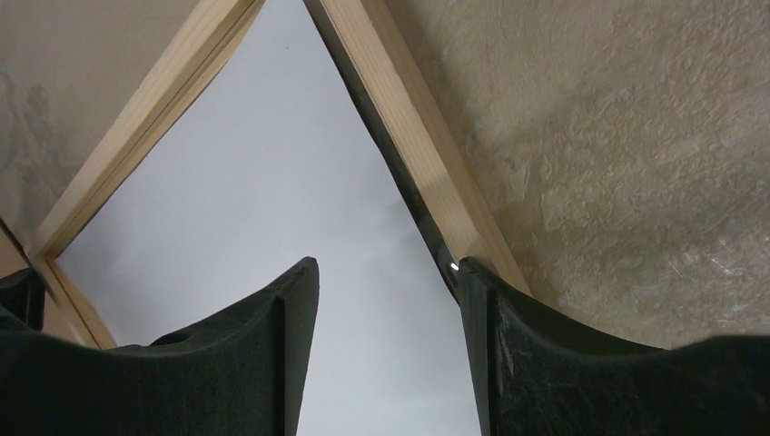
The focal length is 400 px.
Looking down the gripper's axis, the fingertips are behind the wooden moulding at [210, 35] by 0.100 meters.
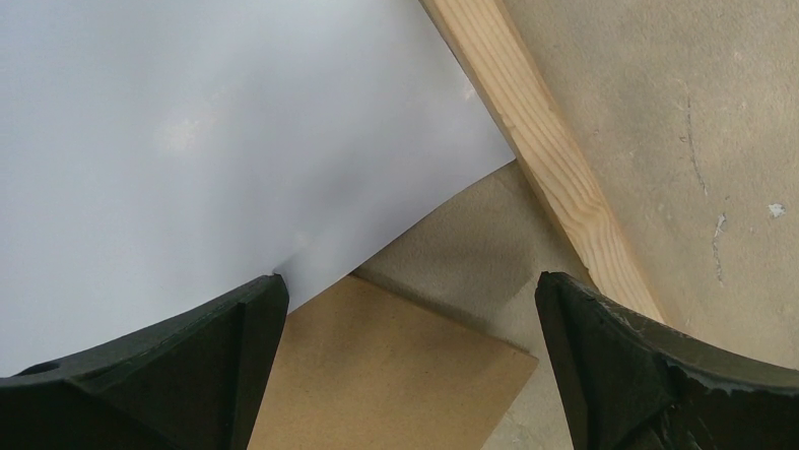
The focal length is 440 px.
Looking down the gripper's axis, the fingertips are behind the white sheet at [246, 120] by 0.033 meters.
